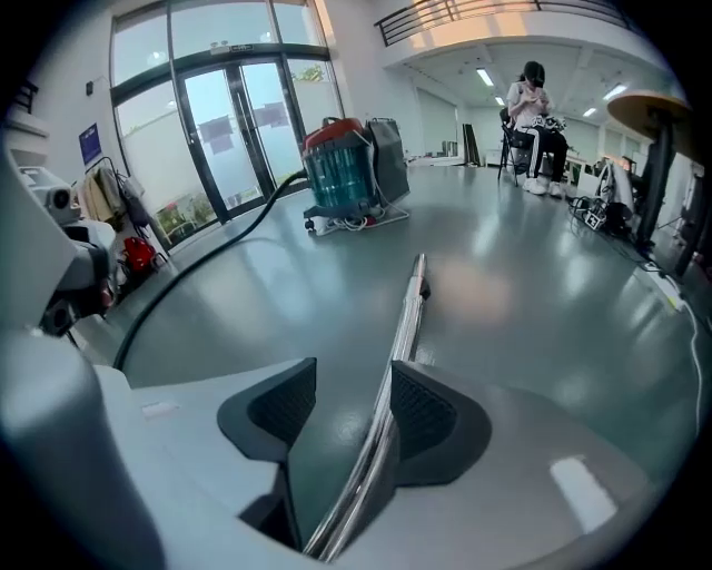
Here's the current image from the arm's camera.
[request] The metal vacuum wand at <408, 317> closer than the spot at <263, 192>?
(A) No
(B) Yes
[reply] B
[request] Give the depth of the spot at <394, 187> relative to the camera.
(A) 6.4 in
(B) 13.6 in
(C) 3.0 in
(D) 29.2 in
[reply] D
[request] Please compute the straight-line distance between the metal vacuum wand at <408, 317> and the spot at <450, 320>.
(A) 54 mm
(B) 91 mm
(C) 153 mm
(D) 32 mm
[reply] B
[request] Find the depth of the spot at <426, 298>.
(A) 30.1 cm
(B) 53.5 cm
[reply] A
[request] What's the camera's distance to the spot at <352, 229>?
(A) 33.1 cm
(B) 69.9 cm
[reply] B
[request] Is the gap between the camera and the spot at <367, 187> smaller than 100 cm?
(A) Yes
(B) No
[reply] A
